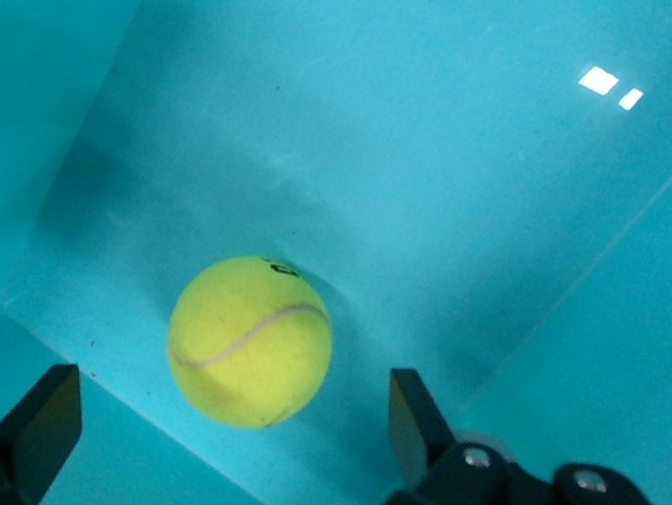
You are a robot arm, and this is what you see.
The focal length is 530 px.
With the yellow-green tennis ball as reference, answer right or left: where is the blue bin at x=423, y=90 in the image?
right
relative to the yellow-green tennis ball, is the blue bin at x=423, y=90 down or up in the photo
up
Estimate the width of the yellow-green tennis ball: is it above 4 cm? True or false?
true
